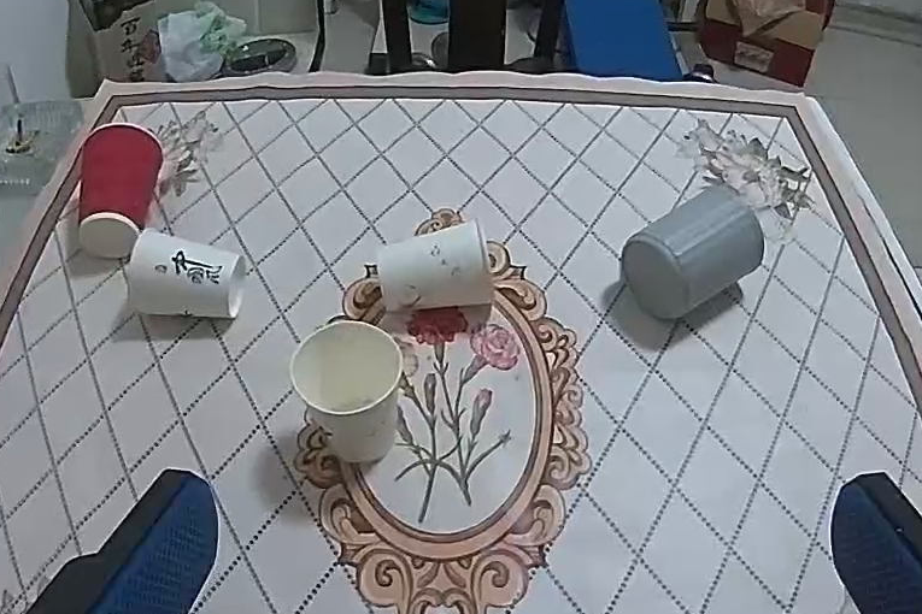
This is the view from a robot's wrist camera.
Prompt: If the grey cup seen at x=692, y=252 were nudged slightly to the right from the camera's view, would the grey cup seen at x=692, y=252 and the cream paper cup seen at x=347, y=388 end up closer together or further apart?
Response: Further apart

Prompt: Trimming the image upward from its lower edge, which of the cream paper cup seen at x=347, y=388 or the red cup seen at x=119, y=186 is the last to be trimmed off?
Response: The red cup

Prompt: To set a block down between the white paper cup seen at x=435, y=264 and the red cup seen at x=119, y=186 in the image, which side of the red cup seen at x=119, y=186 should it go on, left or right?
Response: Right

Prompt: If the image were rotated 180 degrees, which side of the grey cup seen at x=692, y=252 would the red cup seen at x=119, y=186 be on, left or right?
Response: Right

